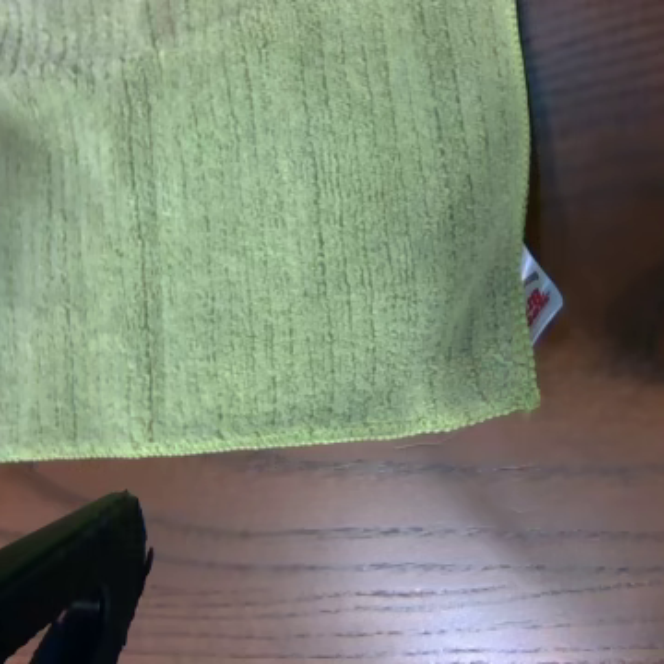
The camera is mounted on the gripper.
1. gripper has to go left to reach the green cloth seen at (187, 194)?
yes
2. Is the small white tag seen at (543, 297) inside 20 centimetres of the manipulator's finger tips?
yes
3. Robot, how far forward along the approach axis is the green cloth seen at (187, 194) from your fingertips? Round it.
approximately 15 centimetres
